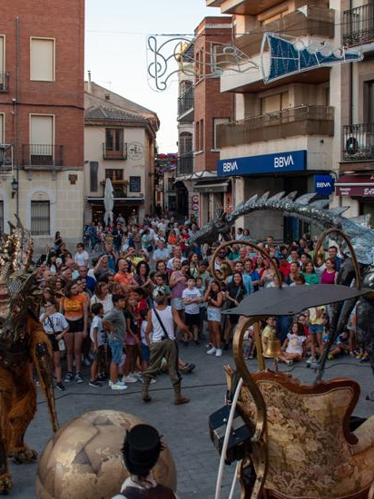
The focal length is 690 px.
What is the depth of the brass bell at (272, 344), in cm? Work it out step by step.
Edge pixels: (268, 326), (272, 358)
True size ≈ 32.6 cm
Apparent size = √((272 − 268)² + (358 − 326)²) = 32 px
Distance = focal length × true size ÷ apparent size = 690 × 32.6 ÷ 32 = 702.9 cm
